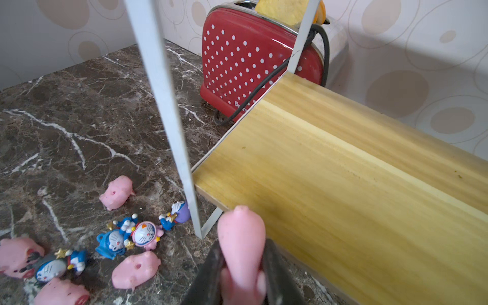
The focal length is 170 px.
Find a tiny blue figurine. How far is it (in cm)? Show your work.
Position in the image: (53, 265)
Opposite edges: (58, 250), (63, 274)
Span in pixels = sqrt((63 - 58)^2 + (274 - 250)^2) = 25 px
Physical span ≈ 2.7 cm
Depth = focal length * physical span / span in pixels = 170 * 2.7 / 25 = 18.4 cm
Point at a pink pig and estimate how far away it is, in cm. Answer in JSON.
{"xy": [119, 191], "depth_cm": 25.0}
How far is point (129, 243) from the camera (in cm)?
21.7
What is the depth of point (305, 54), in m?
0.237
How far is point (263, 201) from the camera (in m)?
0.124
